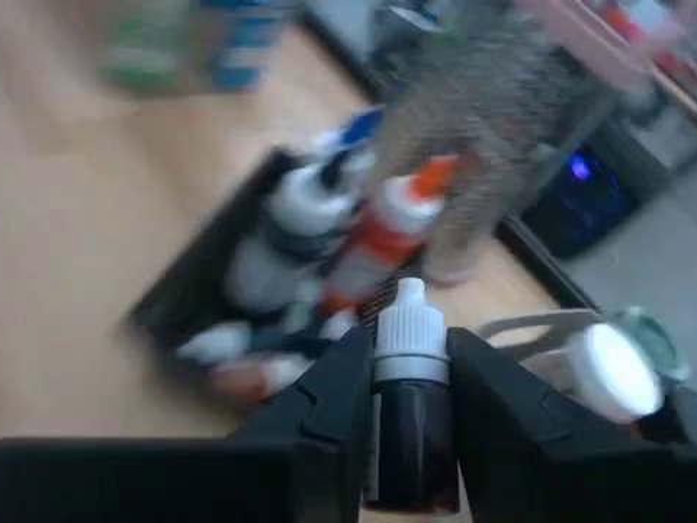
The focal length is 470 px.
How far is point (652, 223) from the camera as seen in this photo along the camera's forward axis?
10.911ft

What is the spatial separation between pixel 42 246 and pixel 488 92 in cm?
26.2

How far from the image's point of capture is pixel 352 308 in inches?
11.14

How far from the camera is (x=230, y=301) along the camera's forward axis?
0.818ft

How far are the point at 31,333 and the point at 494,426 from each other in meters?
0.212

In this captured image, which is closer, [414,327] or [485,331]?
[414,327]

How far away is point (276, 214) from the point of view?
0.663ft

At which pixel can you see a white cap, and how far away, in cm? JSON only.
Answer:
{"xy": [411, 337], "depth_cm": 9.8}

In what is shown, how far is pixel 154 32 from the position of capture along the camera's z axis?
304mm

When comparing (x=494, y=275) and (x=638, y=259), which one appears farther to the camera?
(x=638, y=259)

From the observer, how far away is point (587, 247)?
2.311m

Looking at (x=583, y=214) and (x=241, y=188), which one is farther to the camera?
(x=583, y=214)

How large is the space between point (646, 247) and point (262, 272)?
3432 millimetres

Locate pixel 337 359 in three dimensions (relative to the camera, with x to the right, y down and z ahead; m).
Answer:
(-0.002, 0.018, 0.085)

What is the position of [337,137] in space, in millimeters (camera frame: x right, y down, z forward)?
(-5, -59, 227)

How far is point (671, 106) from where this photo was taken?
2.750 metres

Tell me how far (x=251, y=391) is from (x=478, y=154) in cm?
20.2

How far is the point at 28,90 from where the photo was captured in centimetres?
29.1
